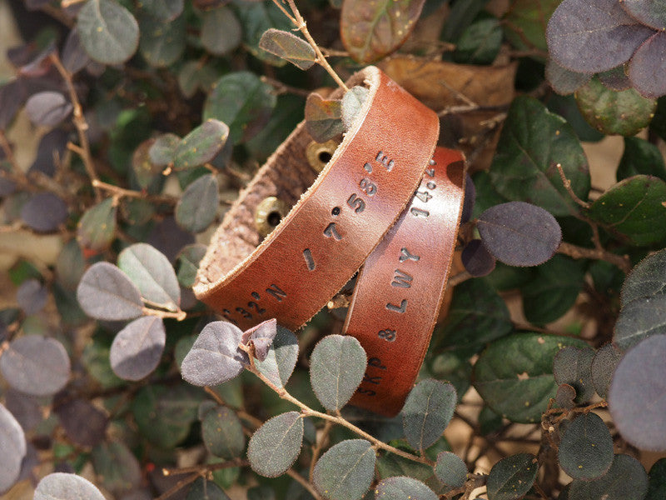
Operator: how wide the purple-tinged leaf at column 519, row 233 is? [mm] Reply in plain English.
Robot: The span of the purple-tinged leaf at column 519, row 233 from edge to edge is 16 mm.
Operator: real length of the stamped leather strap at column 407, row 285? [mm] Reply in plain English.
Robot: In the real world, the longest dimension of the stamped leather strap at column 407, row 285 is about 64 mm.
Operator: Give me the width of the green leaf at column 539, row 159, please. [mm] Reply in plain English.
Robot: In reality, the green leaf at column 539, row 159 is 26 mm wide.
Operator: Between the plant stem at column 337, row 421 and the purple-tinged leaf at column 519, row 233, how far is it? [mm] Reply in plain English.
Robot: The segment joining the purple-tinged leaf at column 519, row 233 and the plant stem at column 337, row 421 has a length of 64 mm.
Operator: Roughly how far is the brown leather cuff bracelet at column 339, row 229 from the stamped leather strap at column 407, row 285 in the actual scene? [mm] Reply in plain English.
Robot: A string stretched from the brown leather cuff bracelet at column 339, row 229 to the stamped leather strap at column 407, row 285 would measure 21 mm.
